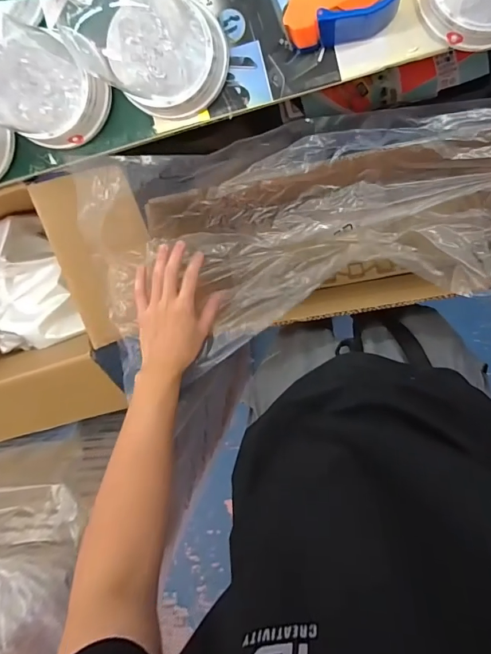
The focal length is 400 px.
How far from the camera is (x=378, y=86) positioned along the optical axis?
68.8 centimetres

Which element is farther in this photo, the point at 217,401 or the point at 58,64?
the point at 217,401

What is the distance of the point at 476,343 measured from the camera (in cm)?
122.0

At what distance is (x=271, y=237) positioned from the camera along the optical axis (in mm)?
588

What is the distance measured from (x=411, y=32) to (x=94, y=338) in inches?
25.11

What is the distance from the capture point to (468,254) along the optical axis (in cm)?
48.7

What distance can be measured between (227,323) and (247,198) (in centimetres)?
17.9

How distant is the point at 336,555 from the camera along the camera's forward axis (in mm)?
306

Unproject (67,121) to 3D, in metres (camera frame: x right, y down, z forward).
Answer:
(-0.236, -0.279, 0.527)

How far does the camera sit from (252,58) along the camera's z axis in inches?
18.78

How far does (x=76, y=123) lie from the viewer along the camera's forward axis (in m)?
0.528

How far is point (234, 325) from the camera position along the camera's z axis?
57.0 cm

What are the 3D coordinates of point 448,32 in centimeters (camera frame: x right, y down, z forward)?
(24.5, -35.7, 40.0)

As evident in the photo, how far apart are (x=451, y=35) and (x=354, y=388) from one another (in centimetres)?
43.3

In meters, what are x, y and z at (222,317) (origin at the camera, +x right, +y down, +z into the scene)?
(-0.029, -0.021, 0.583)

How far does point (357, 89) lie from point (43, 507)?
32.90 inches

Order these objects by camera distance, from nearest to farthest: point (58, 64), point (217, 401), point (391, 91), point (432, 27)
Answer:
point (432, 27)
point (58, 64)
point (391, 91)
point (217, 401)

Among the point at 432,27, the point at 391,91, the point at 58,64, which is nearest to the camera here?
the point at 432,27

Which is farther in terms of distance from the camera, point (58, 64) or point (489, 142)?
point (58, 64)

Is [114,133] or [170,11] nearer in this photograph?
[170,11]

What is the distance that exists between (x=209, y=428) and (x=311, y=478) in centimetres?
68.1

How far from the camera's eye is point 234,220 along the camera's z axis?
0.584m

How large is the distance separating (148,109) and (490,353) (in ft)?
3.991
